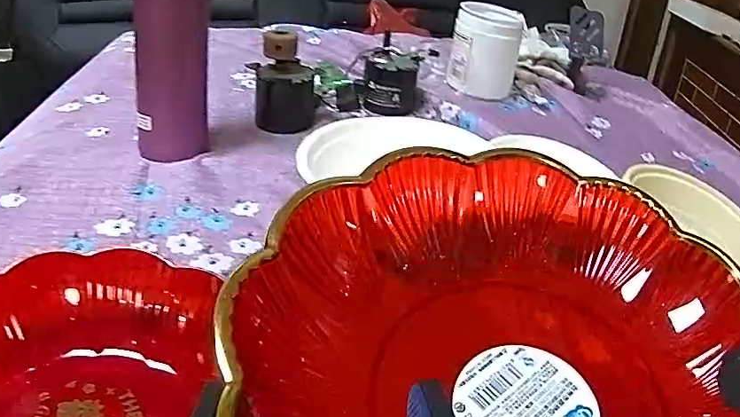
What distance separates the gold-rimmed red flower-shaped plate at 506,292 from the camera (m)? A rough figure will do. About 0.17 meters
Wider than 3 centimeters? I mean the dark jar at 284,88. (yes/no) Yes
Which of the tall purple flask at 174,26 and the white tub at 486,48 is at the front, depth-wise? The tall purple flask
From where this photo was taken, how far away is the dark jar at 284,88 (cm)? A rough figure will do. About 49 centimeters
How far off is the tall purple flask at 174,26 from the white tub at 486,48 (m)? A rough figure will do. About 0.37 meters
